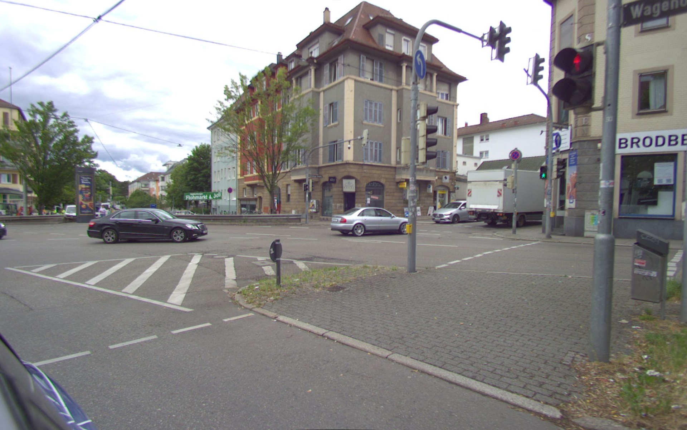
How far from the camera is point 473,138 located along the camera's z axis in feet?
204

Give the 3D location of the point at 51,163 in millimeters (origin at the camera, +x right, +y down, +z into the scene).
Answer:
(-26070, -4419, 32506)

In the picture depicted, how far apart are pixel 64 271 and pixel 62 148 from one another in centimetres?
2961

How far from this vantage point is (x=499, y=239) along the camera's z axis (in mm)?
15604

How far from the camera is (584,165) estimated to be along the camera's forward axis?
50.7 feet

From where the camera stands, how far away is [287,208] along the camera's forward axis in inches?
1479

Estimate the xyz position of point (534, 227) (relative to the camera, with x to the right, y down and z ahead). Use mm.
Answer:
(12427, 863, 22603)

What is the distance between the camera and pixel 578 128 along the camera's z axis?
51.2ft

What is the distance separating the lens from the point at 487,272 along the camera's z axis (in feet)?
25.8

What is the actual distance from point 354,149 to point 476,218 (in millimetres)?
11269

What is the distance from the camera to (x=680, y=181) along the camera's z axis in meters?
13.7

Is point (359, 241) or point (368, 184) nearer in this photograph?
point (359, 241)

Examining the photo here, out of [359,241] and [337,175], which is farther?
[337,175]

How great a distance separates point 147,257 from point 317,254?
5.75m

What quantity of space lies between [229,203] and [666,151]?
161 feet

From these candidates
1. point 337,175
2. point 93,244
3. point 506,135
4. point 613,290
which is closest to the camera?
point 613,290

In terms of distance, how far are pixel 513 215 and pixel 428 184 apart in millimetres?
11941

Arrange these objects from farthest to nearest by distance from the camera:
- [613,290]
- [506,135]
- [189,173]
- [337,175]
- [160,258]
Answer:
1. [189,173]
2. [506,135]
3. [337,175]
4. [160,258]
5. [613,290]

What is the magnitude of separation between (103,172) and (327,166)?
2371cm

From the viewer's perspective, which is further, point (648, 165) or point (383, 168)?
point (383, 168)

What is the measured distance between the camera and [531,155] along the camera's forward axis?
176ft

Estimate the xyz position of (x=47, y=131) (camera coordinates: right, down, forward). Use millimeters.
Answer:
(-26055, -7144, 31996)

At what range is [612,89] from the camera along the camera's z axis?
315cm
